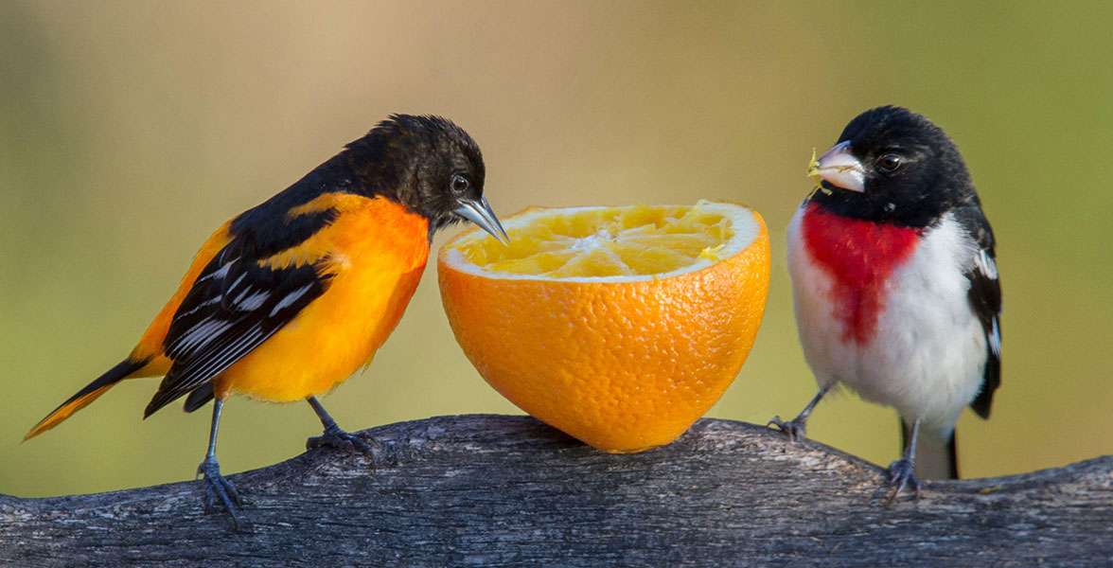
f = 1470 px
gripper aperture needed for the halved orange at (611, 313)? It measures about 0.070 m.
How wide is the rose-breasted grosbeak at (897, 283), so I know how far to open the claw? My estimate is 0.053 m.
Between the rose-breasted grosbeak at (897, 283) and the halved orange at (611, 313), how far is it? Somewhere around 0.098 m.
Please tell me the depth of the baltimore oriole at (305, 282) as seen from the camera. Roughly 0.362 m.
